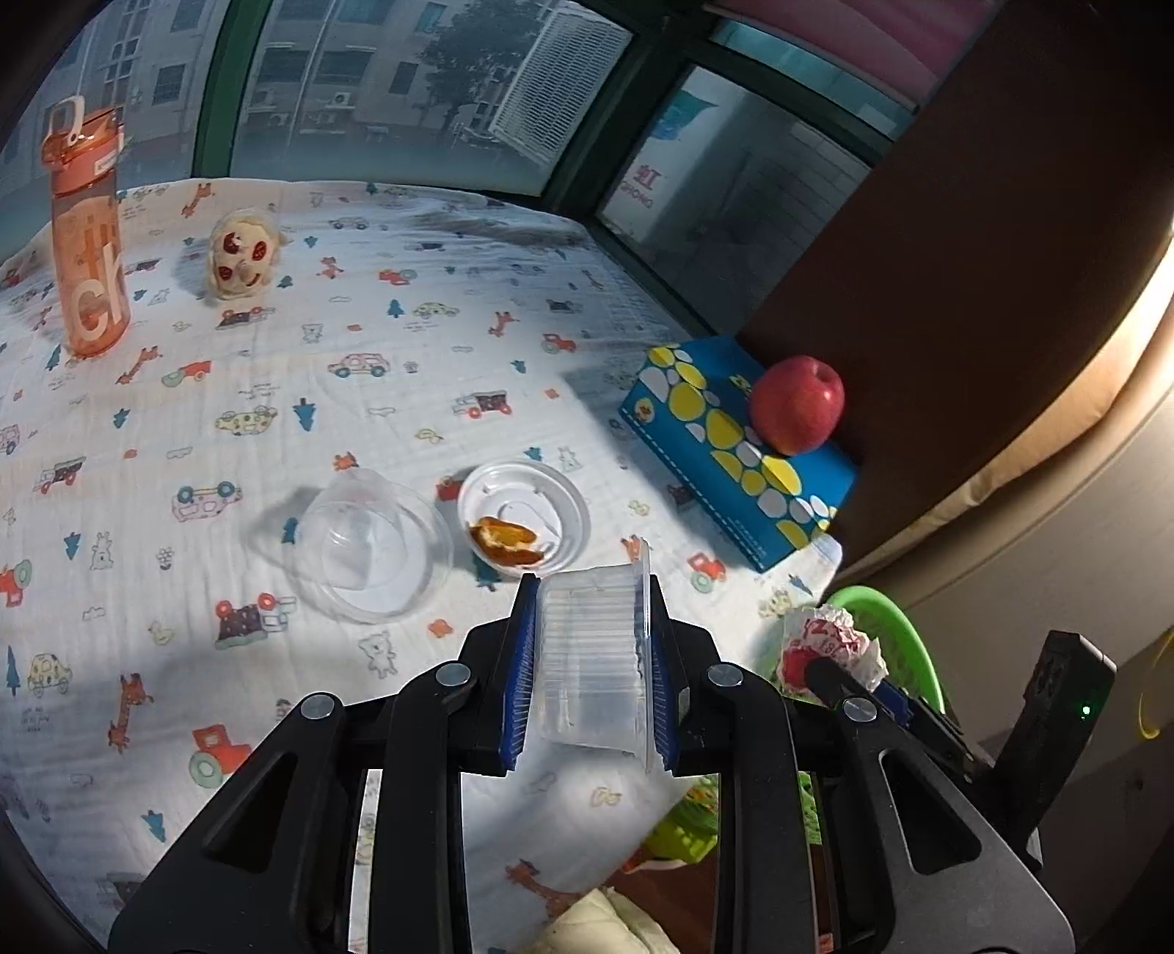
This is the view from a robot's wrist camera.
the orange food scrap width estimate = 1.1 in
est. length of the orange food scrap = 1.9 in
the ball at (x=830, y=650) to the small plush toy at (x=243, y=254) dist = 20.3 in
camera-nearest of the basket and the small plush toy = the small plush toy
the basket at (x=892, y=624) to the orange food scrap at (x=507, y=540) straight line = 16.1 in
